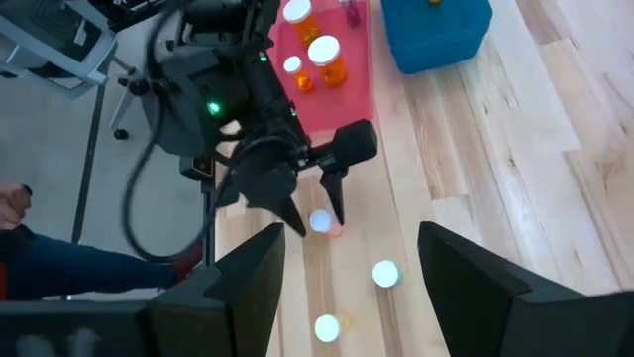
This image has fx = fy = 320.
Question: If we want the gripper closer to the blue bin seen at 454,35, do we nudge it right or left?
Options: right | left
Answer: right

Question: In the frame, is the white cap seen at 324,49 to the right or to the left of the blue bin seen at 454,35?
Options: left | right
Answer: left

Question: Along the gripper's pointing axis, does a displacement of 0.59 m leave the fingertips short of the plane level with the blue bin seen at 454,35?
Options: No | Yes
Answer: No

